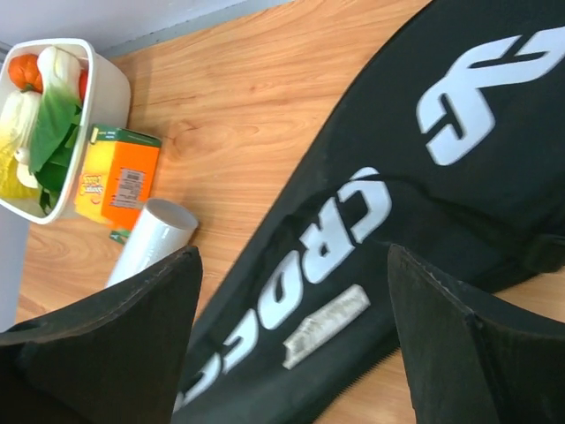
How much farther off is the spot at pixel (344, 138) than the spot at pixel (113, 315)? Give it in centimeters.
=> 22.8 centimetres
Find the distance between the spot at pixel (87, 181) and the camera. Give it in centimeters.
=> 51.3 centimetres
How far into the scene is the spot at pixel (320, 329), counting from the camera? Give it in centimeters.
=> 22.0 centimetres
Which one is more in the foreground, the small white tag at (326, 326) or the spot at pixel (495, 333)?
=> the spot at pixel (495, 333)
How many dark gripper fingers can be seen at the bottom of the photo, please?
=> Two fingers
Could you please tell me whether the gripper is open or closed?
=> The gripper is open.
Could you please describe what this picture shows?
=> A gripper is over a wooden surface with black fabric printed with large white letters, beside a white cylinder, an orange and yellow box, and a white container of what look like vegetables.
